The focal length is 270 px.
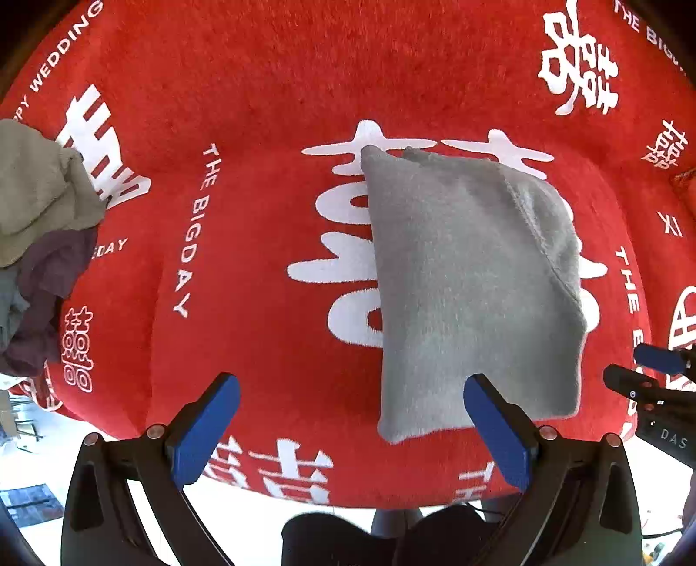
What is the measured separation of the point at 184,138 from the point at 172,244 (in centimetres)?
17.4

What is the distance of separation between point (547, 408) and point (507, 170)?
242 mm

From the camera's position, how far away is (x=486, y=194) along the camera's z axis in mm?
224

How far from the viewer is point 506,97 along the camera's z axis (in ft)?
0.795

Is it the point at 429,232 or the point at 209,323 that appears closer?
the point at 429,232

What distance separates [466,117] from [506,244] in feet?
0.756

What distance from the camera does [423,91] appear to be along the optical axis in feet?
0.858

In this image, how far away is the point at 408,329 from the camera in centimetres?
19.5

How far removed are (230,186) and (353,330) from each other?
0.284 m

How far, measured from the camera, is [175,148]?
326 millimetres

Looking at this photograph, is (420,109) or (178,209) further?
(178,209)

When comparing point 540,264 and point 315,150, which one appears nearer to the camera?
point 540,264

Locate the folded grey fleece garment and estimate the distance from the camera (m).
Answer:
(469, 282), 0.199 m

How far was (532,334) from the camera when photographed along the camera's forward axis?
192mm

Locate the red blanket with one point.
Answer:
(270, 65)

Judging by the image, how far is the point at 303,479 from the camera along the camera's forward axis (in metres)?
0.249

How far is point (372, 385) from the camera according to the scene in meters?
0.247

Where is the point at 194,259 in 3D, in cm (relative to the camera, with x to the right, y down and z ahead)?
(-21.6, -5.1, 32.3)

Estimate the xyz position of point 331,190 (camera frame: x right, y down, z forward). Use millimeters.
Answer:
(-24, -130, 310)
